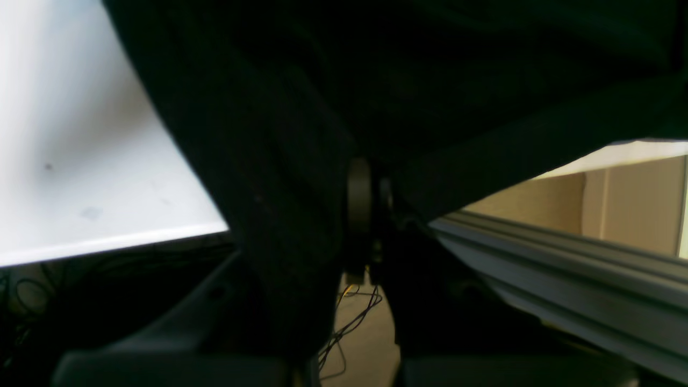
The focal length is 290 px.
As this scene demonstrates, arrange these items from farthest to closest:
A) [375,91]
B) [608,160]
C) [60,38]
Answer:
1. [608,160]
2. [375,91]
3. [60,38]

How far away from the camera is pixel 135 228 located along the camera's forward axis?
0.329 feet

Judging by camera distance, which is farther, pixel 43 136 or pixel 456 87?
pixel 456 87

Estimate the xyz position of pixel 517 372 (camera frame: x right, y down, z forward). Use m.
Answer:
(0.023, 0.024, 0.040)

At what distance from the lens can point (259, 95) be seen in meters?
0.10

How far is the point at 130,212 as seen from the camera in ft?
0.33

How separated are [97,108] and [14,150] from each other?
0.03m

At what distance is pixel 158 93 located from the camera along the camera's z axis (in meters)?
0.09

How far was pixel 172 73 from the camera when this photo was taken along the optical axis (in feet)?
0.29

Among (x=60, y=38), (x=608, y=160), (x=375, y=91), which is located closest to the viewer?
(x=60, y=38)

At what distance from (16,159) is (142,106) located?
0.125ft

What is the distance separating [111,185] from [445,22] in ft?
0.47

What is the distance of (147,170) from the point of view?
9.9 cm

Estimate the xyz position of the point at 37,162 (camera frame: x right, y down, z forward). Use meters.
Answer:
(-0.094, -0.010, 0.087)

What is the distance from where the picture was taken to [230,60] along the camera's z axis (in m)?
0.09

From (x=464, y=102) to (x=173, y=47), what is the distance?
0.12 meters

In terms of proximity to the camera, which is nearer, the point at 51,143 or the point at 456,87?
the point at 51,143

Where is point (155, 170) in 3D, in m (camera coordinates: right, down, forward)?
(-0.067, -0.009, 0.100)

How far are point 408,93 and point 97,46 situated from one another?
11.2 cm

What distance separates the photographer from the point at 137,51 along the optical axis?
3.48 inches

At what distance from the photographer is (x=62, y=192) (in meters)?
0.09

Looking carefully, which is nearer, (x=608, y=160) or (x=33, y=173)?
(x=33, y=173)
